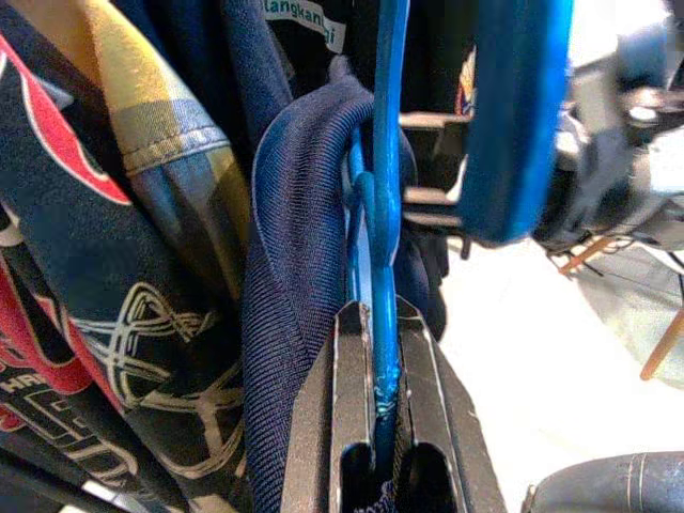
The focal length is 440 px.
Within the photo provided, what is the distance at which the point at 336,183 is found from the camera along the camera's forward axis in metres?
0.131

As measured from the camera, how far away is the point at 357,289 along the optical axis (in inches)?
4.32

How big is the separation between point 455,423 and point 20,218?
10.8cm

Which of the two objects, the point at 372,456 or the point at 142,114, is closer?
the point at 372,456

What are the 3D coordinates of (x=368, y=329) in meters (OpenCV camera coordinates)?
(0.005, 0.015, 0.088)

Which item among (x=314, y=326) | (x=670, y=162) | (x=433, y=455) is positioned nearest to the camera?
(x=433, y=455)

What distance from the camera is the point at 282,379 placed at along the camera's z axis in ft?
0.335

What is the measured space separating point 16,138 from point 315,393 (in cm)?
9.2

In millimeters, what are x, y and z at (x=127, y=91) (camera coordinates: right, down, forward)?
(-60, -46, 119)

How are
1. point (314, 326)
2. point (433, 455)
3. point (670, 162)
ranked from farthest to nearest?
point (670, 162)
point (314, 326)
point (433, 455)

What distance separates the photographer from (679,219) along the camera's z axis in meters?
0.192

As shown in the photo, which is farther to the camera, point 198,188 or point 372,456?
point 198,188

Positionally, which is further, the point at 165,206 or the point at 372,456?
the point at 165,206

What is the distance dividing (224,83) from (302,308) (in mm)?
85

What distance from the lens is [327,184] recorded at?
130 mm

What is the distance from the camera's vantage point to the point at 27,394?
0.193 metres

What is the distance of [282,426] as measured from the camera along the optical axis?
9.6 centimetres

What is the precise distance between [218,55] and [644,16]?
144 mm

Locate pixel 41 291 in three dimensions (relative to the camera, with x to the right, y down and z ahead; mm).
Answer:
(-84, 10, 120)

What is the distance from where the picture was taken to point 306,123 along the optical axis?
0.463ft

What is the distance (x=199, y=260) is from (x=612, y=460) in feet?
1.377

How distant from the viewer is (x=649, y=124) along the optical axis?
0.156 m

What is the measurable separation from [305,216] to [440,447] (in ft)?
0.254
